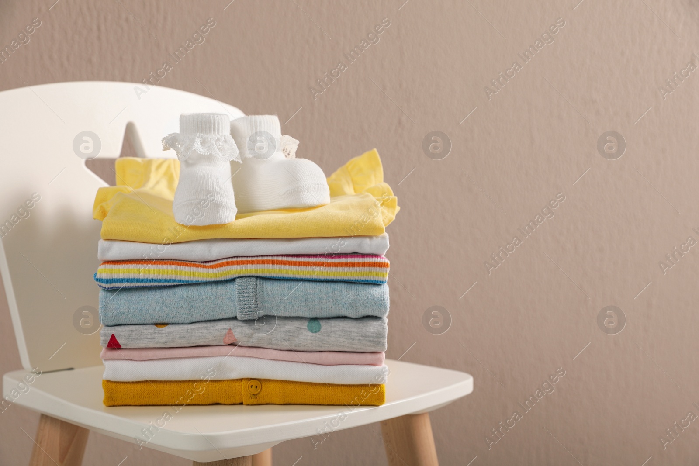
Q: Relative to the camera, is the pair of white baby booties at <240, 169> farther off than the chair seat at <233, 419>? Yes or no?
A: Yes
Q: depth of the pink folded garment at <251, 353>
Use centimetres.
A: 53 cm
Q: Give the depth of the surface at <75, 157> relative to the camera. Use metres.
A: 0.68 m
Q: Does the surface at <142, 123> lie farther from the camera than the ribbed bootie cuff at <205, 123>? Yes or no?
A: Yes
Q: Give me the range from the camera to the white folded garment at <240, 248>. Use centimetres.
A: 52 cm
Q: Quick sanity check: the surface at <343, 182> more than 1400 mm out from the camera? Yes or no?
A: No
